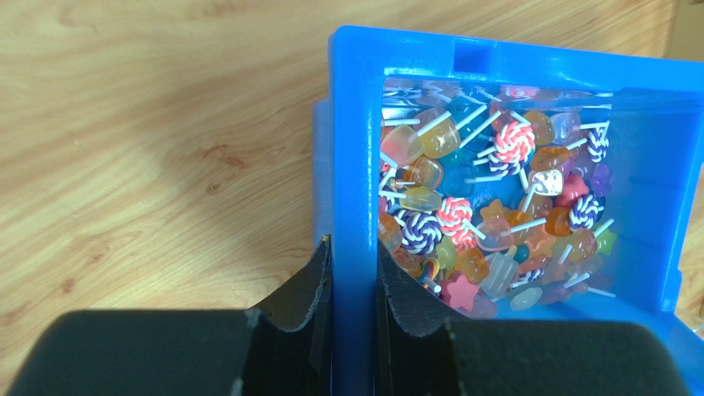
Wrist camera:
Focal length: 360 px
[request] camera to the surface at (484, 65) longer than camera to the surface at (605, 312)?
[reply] No
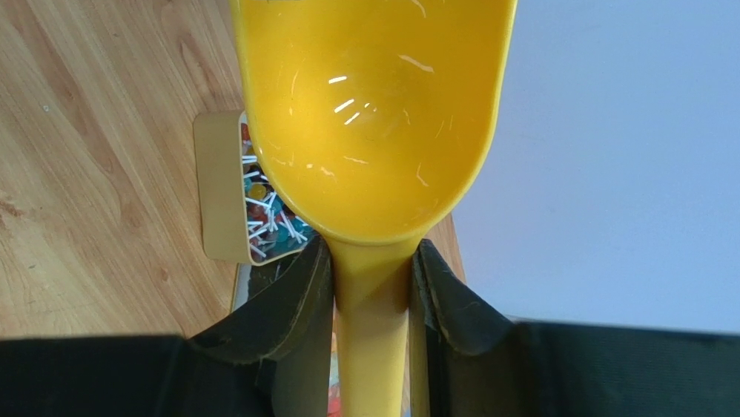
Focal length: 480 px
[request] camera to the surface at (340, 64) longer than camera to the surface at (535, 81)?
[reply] No
